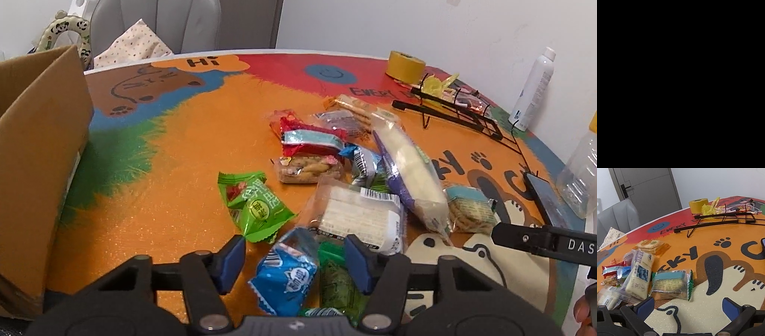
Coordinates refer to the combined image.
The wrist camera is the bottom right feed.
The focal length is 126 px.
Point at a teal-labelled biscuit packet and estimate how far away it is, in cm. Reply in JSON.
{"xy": [672, 285], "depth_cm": 18.9}
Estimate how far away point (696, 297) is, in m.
0.19
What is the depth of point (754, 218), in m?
0.32
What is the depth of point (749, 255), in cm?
22.4
